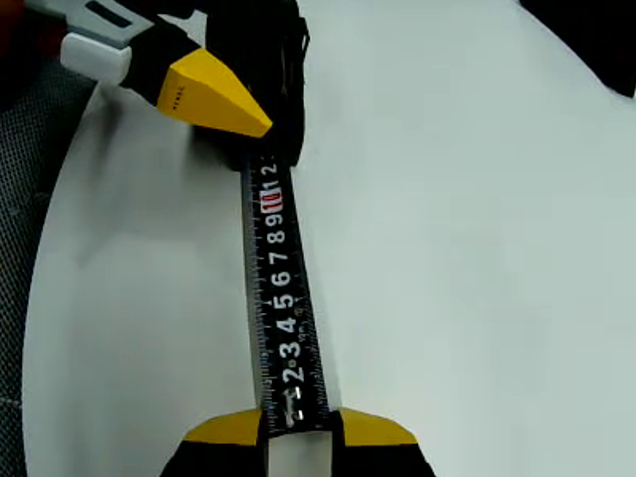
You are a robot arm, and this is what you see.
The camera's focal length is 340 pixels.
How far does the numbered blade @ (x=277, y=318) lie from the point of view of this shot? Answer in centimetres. About 12.2 centimetres.
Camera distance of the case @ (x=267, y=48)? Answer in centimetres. About 14.6 centimetres.
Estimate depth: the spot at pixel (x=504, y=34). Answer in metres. About 0.266 metres.
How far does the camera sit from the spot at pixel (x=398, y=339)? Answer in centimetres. About 13.9 centimetres.
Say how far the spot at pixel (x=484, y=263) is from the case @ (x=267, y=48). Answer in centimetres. About 15.2 centimetres.
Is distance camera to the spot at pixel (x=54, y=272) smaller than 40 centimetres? Yes.
